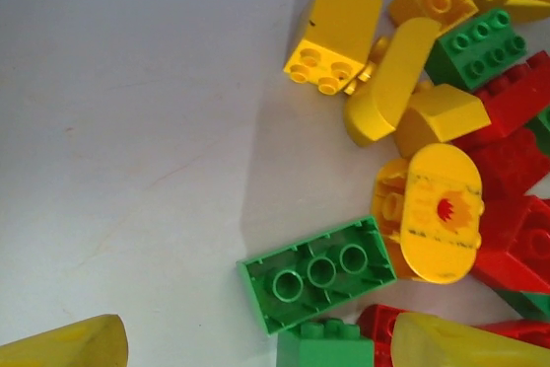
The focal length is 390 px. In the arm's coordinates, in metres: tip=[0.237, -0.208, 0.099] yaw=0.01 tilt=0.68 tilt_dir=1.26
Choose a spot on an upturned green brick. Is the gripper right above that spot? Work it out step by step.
Upturned green brick: pixel (319, 272)
Going straight down, the gripper lands at: (212, 302)
Offset right in the image ≈ 0.046 m
Offset up in the image ≈ 0.013 m
Image right, in the arm's axes = (cos(yaw), sin(yaw)) = (cos(0.01), sin(0.01)) = (1.000, 0.010)
Image up, in the arm's axes = (-sin(yaw), cos(yaw)) = (-0.010, 1.000)
Move = offset right × image right + offset up × image up = 0.046 × (1.000, 0.010) + 0.013 × (-0.010, 1.000) = (0.046, 0.013) m
Goal = tip + move = (0.237, -0.208) + (0.046, 0.013) = (0.283, -0.195) m
Distance to move = √(0.046² + 0.013²) = 0.048 m
Lined up (within 0.02 m)? 0.048 ≥ 0.02, so no
